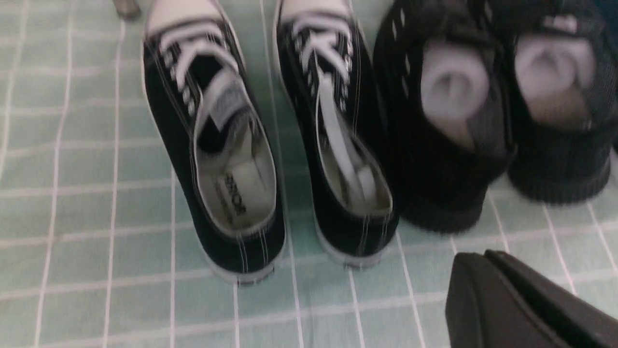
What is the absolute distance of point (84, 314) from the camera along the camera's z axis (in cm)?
31.5

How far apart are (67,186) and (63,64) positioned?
13.8 cm

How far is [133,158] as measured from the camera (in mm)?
380

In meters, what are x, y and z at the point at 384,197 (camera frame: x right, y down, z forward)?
(0.051, 0.013, 0.306)

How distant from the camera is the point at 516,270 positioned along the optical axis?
0.341 ft

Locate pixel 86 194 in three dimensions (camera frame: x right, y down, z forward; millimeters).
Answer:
(-185, 12, 360)

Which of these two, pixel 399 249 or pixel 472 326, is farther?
pixel 399 249

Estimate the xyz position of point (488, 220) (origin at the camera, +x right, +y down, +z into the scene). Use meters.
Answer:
(0.153, 0.035, 0.381)

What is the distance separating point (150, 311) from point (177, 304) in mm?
19

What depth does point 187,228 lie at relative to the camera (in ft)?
1.16

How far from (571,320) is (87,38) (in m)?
0.48

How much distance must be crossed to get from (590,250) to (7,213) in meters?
0.48

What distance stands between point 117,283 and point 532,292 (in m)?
0.31

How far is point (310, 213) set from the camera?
368 mm

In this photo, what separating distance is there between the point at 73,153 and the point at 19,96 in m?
0.09

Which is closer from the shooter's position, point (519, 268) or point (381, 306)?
point (519, 268)

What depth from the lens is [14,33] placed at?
437 mm

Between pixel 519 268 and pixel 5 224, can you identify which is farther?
pixel 5 224

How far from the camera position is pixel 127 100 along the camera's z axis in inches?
16.12

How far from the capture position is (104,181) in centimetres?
36.7

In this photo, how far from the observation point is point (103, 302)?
32.0 centimetres
